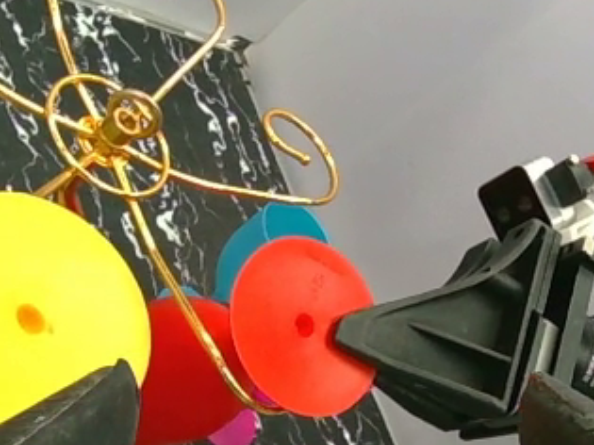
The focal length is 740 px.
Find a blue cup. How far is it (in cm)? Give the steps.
Pixel: (281, 221)
Edges: (215, 273), (312, 214)
Size in pixels = sqrt((312 - 215)^2 + (273 - 214)^2) = 114 px
Real size ≈ 10.3 cm
Distance = focal length * real size / size in pixels = 740 * 10.3 / 114 = 66.9 cm
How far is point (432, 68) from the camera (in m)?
0.905
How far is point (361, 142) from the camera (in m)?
0.972
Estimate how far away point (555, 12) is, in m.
0.807
